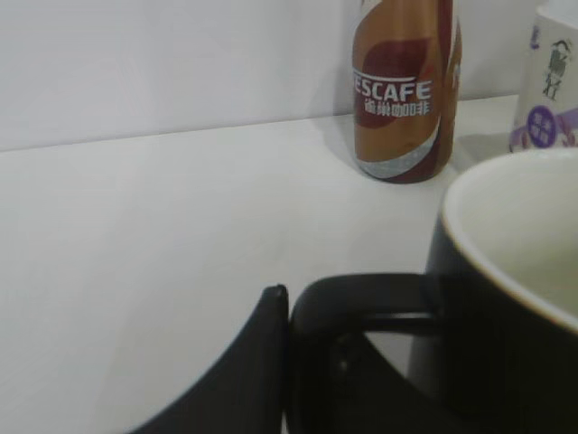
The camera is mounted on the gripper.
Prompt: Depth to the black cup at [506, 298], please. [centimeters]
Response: 6.9 centimeters

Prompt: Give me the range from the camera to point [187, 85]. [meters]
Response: 0.323 meters

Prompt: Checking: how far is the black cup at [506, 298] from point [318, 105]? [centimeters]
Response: 28.1 centimeters

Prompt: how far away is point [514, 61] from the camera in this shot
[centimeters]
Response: 32.5 centimeters

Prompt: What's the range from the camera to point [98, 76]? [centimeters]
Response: 31.7 centimeters

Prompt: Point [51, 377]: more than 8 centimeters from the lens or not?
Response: yes

